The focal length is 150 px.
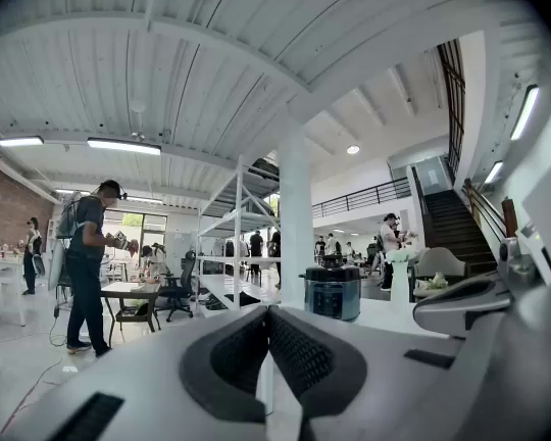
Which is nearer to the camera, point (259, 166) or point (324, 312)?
point (324, 312)

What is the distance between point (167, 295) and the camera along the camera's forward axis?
200.4 centimetres

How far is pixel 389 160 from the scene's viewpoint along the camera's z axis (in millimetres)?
5823

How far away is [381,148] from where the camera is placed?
5.89m

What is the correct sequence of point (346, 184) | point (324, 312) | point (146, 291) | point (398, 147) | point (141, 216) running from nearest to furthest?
point (324, 312) < point (146, 291) < point (141, 216) < point (398, 147) < point (346, 184)

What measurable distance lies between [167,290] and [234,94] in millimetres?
3042

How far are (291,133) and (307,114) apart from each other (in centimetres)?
36.8

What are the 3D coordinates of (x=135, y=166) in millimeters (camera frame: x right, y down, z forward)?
(-3122, -1272, 2637)

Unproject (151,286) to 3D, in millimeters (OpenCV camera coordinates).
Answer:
(-1454, 760, 1401)

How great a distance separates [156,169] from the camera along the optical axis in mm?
2934

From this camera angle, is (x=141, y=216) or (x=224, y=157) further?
(x=141, y=216)

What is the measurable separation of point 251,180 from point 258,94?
1116 millimetres

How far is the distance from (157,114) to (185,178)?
6.596 ft

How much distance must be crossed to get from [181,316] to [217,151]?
2.98 meters

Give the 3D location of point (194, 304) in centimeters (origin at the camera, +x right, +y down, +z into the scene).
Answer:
(-163.0, 169.4, 261.1)

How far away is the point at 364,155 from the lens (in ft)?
21.26

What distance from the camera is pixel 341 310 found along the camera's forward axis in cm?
51.6

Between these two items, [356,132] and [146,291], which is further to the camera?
[356,132]

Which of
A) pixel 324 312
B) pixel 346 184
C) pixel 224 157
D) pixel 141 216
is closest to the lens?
pixel 324 312

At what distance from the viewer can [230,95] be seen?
1.59 meters

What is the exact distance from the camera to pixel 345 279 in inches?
21.84

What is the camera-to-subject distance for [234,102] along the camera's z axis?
66.86 inches

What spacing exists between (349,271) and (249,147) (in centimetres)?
261.1
